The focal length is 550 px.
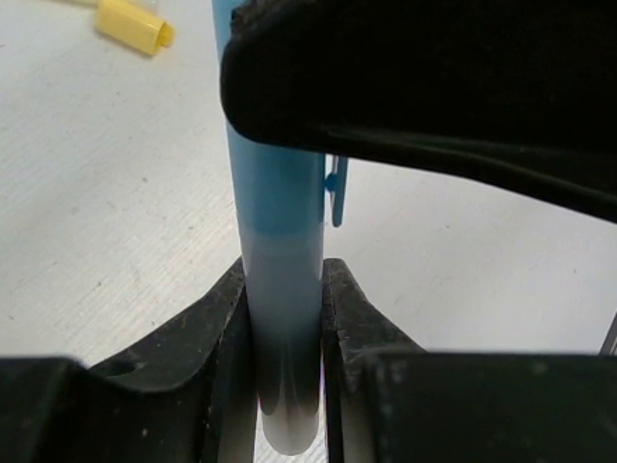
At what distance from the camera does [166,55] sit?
34.9 centimetres

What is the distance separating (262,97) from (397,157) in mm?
17

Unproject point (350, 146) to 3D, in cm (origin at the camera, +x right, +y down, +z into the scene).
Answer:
(0.5, -1.0, 6.3)

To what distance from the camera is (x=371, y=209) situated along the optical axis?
14.03 inches

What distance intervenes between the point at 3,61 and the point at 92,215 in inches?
4.26

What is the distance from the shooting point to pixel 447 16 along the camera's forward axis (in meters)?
0.05

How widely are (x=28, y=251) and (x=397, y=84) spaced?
275mm

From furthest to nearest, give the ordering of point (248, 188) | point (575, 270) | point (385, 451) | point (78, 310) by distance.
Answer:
point (575, 270), point (78, 310), point (248, 188), point (385, 451)

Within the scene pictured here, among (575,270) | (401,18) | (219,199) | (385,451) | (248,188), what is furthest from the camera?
(575,270)

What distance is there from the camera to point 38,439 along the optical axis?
3.4 cm

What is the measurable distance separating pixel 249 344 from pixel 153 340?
21 mm

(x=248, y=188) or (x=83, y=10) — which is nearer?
(x=248, y=188)

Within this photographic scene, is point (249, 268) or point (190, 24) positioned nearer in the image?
point (249, 268)

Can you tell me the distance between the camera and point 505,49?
5.4cm

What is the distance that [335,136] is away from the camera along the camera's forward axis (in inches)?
2.46

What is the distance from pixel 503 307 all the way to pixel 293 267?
0.30 metres

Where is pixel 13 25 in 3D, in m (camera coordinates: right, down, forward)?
(-0.177, -0.123, 0.324)

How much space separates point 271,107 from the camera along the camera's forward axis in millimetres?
61

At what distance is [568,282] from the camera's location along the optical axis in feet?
1.26

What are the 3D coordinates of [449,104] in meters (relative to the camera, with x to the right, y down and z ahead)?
(0.015, -0.014, 0.059)

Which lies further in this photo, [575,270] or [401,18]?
[575,270]

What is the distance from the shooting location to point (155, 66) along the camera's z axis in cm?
34.4

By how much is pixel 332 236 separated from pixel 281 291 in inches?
9.65
